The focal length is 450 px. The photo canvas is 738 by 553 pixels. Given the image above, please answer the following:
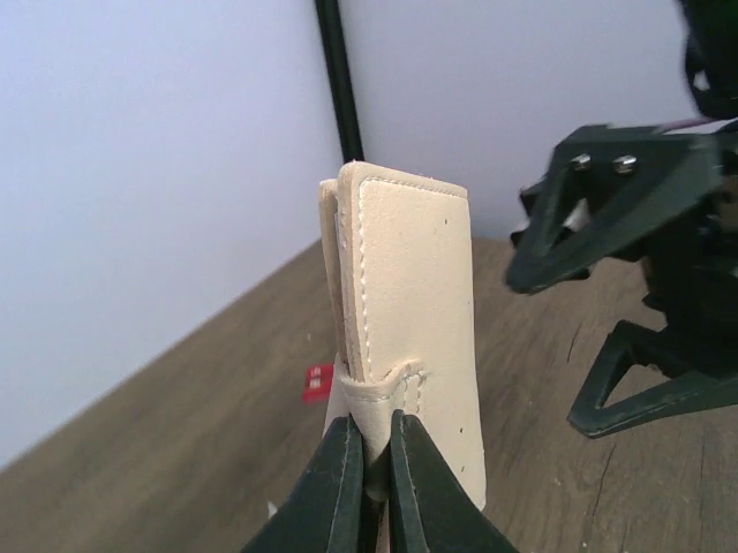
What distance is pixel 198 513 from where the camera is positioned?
0.37m

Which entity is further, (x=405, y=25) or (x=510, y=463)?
(x=405, y=25)

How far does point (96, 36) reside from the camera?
0.46 meters

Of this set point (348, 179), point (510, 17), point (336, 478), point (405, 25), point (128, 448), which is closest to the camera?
point (336, 478)

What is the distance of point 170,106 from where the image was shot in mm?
537

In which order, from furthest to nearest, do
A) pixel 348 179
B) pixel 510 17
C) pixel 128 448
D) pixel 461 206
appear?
1. pixel 510 17
2. pixel 128 448
3. pixel 461 206
4. pixel 348 179

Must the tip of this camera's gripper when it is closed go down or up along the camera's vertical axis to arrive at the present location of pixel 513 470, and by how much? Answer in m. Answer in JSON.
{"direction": "down", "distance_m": 0.117}

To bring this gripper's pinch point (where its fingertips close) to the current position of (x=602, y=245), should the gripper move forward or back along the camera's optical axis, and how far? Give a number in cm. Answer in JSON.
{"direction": "forward", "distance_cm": 6.6}

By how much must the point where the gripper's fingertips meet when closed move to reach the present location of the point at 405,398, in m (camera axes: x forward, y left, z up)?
(0.008, -0.007, 0.008)

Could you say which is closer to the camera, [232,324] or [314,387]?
[314,387]

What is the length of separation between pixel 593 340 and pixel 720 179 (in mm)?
350

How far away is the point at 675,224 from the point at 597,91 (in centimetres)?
46.1

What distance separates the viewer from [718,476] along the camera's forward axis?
326 millimetres

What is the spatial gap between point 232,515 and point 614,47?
2.125 feet

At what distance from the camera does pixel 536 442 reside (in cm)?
37.4

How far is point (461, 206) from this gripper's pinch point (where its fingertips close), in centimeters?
7.4

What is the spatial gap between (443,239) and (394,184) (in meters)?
0.03

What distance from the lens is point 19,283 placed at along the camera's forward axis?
438 millimetres

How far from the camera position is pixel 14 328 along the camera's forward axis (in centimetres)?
44.1

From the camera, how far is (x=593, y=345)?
0.46 metres

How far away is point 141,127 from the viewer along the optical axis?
0.51 metres

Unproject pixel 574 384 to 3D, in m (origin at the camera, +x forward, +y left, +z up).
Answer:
(0.423, -0.189, -0.098)

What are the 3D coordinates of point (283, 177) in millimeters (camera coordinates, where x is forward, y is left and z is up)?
(711, 143, 161)

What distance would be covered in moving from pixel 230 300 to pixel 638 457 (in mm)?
533

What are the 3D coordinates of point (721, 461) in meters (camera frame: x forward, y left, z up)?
(0.336, -0.261, -0.136)

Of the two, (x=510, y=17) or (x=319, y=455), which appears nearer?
(x=319, y=455)

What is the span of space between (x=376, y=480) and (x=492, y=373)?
38.8cm
